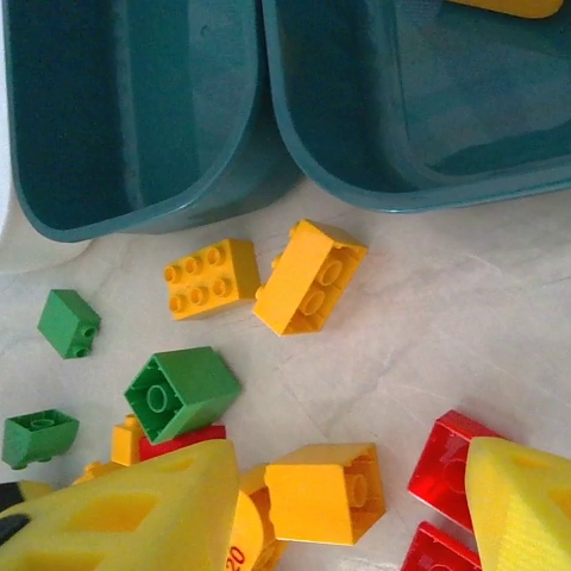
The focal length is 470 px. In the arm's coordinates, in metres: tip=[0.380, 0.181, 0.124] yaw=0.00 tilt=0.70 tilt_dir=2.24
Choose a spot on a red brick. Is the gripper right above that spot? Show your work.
Red brick: pixel (456, 466)
Where the gripper would land: (476, 389)
Gap right in the picture ~ -0.004 m
Gap up in the picture ~ -0.026 m
Picture right, in the arm's axes = (cos(yaw), sin(yaw)) = (cos(0.00), sin(0.00)) = (1.000, 0.000)
Picture up, in the arm's axes = (-sin(yaw), cos(yaw)) = (0.000, 1.000)
Move = gap right * picture right + gap up * picture up = -0.004 * (1.000, 0.000) + (-0.026) * (0.000, 1.000) = (-0.004, -0.026) m
Goal = tip + move = (0.380, 0.181) + (-0.004, -0.026) = (0.376, 0.155) m
Distance to move = sqrt((-0.004)**2 + (-0.026)**2) = 0.026 m
Lined up (within 0.02 m)? 0.026 >= 0.02, so no
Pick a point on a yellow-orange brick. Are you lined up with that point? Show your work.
Yellow-orange brick: pixel (325, 491)
Where the gripper would land: (476, 389)
Gap right in the picture ~ -0.055 m
Gap up in the picture ~ -0.040 m
Picture right, in the arm's axes = (cos(yaw), sin(yaw)) = (cos(0.00), sin(0.00)) = (1.000, 0.000)
Picture up, in the arm's axes = (-sin(yaw), cos(yaw)) = (0.000, 1.000)
Move = gap right * picture right + gap up * picture up = -0.055 * (1.000, 0.000) + (-0.040) * (0.000, 1.000) = (-0.055, -0.040) m
Goal = tip + move = (0.380, 0.181) + (-0.055, -0.040) = (0.325, 0.141) m
Distance to move = sqrt((-0.055)**2 + (-0.040)**2) = 0.068 m
Lined up (within 0.02 m)? 0.068 >= 0.02, so no
